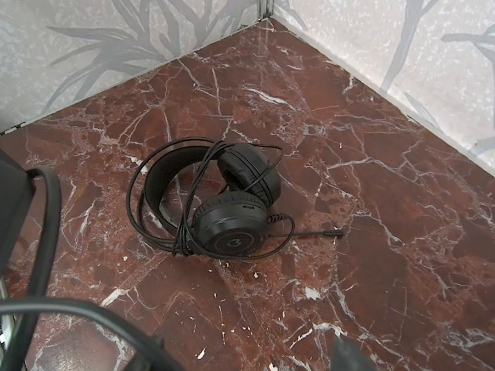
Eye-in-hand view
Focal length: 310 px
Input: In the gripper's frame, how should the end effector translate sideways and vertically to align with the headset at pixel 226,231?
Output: 1.8 centimetres to the left; 14.0 centimetres down
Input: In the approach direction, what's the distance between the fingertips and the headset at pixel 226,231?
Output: 24.4 centimetres
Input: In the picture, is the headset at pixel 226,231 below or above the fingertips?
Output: above
